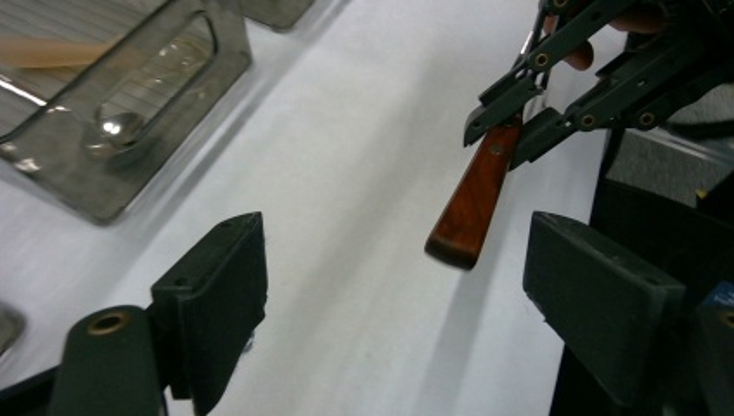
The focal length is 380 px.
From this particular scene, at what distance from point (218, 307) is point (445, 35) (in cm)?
28.4

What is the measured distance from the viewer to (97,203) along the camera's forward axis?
19.0 centimetres

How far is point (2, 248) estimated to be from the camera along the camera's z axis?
0.643 feet

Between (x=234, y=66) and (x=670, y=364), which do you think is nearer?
(x=670, y=364)

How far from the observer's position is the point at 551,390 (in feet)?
0.59

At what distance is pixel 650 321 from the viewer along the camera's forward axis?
0.212 ft

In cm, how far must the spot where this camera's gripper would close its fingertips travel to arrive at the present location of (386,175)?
12.1

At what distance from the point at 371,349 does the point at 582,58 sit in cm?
17.7

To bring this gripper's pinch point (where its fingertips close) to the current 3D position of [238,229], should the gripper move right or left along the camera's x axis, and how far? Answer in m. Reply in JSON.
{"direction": "left", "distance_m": 0.040}

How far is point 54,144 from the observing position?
15.4cm

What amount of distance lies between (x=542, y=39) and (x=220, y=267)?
0.516ft

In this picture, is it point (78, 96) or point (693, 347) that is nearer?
point (693, 347)

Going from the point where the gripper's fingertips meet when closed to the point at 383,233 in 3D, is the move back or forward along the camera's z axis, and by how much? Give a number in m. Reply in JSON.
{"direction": "forward", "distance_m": 0.100}

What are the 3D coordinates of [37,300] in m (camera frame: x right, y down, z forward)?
(-0.164, 0.046, 0.185)

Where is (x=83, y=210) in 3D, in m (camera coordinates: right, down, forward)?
(-0.142, 0.001, 0.187)

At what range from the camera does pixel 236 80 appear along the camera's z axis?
25.5cm

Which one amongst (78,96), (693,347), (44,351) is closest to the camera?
(693,347)

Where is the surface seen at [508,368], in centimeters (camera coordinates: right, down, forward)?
(7.0, 7.9, 18.4)

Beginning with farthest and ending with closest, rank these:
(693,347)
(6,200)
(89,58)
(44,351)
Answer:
1. (89,58)
2. (6,200)
3. (44,351)
4. (693,347)

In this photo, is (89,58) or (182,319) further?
(89,58)

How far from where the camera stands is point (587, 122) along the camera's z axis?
166mm

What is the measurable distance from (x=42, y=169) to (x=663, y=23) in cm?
26.4

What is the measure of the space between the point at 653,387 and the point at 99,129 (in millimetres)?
214

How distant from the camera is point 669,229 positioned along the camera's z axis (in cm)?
29.4

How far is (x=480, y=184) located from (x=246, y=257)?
0.291ft

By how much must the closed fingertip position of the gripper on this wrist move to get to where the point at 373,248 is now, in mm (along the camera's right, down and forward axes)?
(-6, 15, 95)

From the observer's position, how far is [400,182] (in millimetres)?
229
